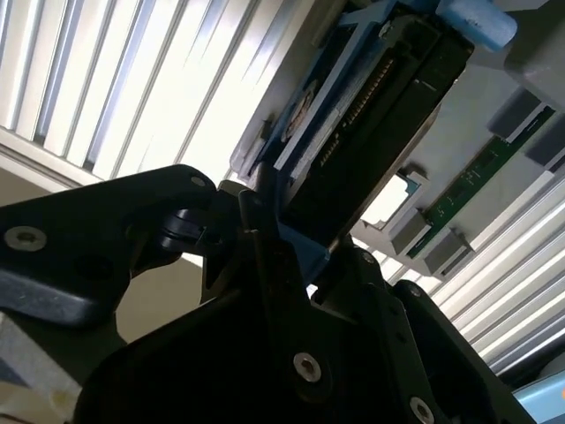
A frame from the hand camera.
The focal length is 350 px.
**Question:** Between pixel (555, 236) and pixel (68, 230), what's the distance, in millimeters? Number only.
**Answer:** 354

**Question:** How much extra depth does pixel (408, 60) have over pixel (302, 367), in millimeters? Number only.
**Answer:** 42

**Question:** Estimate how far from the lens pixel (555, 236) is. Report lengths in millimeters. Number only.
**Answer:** 293

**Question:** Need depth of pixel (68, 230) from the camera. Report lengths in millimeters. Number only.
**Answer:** 73

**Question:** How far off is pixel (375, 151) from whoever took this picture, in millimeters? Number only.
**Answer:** 113

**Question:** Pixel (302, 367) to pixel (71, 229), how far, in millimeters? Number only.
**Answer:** 55

